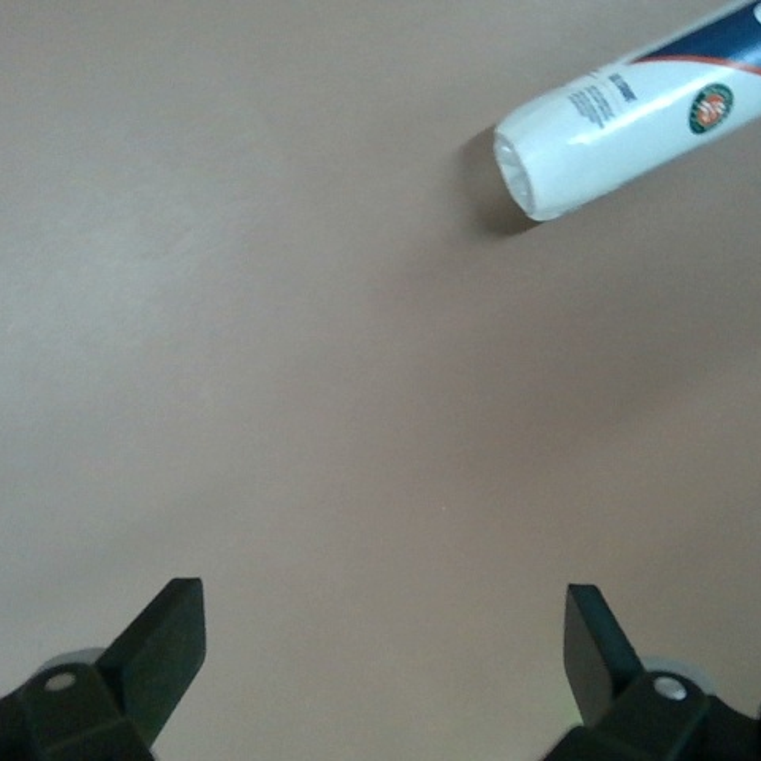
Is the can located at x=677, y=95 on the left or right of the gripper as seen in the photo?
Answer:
right
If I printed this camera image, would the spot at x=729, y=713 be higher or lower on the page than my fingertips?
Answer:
lower
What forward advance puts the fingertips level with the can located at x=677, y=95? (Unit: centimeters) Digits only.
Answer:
22.3
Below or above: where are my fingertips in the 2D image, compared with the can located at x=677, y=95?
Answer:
below
